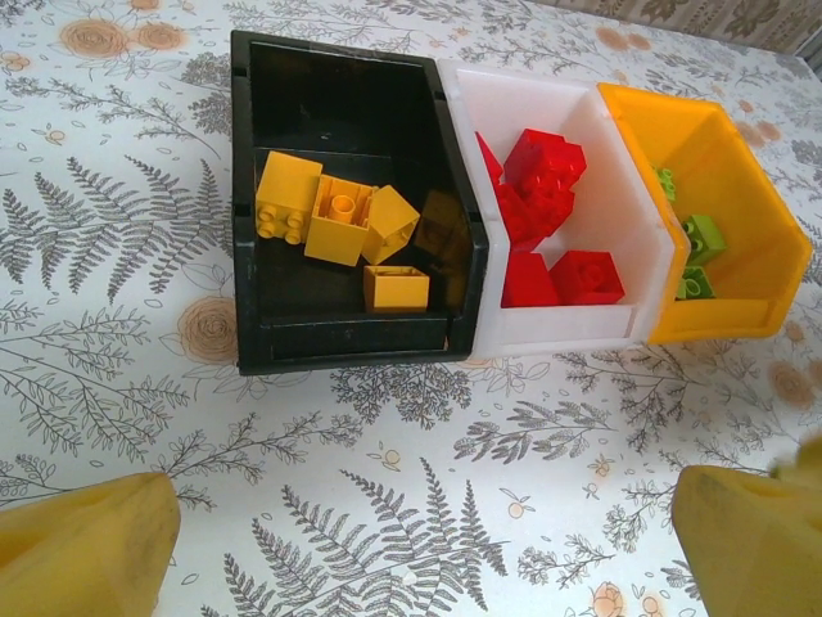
From the camera's view, to reach the black bin seen at <361, 112>, which way must the green lego seen at <707, 238> travel horizontally?
Answer:
left
If the floral-printed table cover seen at <501, 487> were picked up and set down at the black bin seen at <361, 112>, which way would it have moved across the image: left or right?
Answer:
left
Is the gripper located right or left of the red lego seen at <586, 279> in the camera view?
Answer:
left
Judging by the image, which way, down or up, should the black bin seen at <361, 112> go to reach the floral-printed table cover seen at <501, 487>?
Answer:
down
In this photo, which way must the floral-printed table cover seen at <501, 487> travel vertically to reach the red lego seen at <586, 279>: up or down?
Answer:
up
